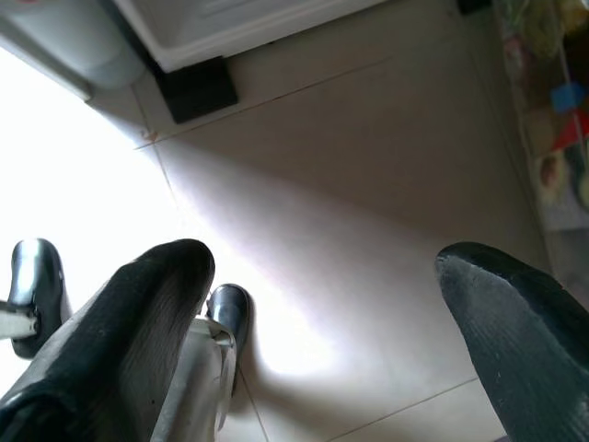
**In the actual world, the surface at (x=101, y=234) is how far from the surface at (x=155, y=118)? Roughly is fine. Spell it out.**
Twenty-one centimetres

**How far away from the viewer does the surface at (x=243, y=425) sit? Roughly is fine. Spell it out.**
Sixty-one centimetres

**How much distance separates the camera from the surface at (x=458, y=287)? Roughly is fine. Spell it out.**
Nine centimetres

